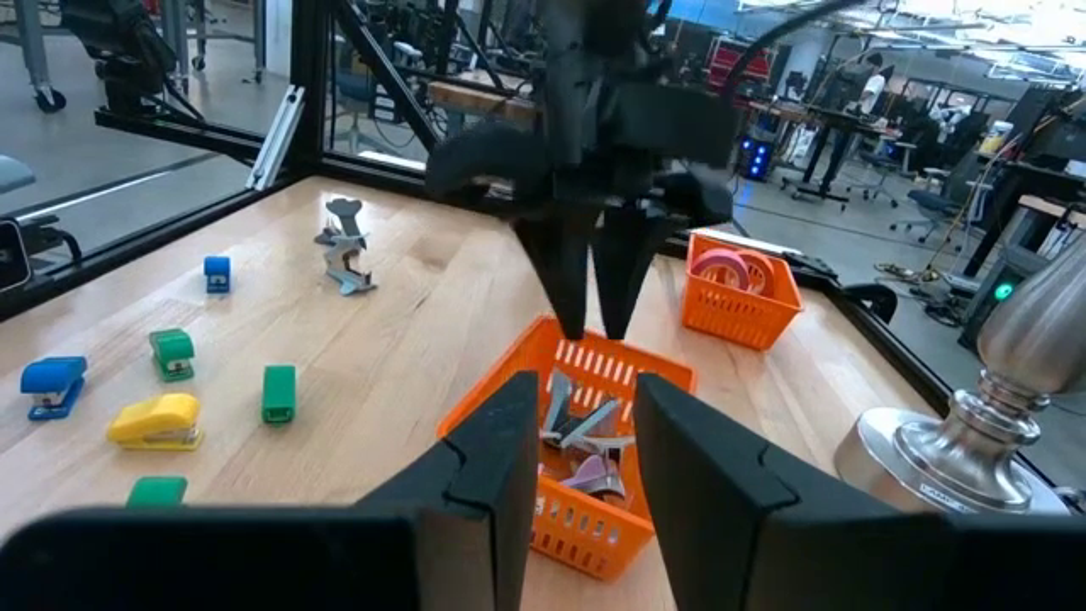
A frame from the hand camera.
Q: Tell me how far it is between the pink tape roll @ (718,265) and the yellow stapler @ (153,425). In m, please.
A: 0.504 m
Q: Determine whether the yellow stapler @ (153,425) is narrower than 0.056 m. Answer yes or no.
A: yes
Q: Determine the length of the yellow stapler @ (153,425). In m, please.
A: 0.039 m
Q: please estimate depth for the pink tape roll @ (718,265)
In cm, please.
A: 58.3 cm
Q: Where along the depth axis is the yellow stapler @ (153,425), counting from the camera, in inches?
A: 10.6 in
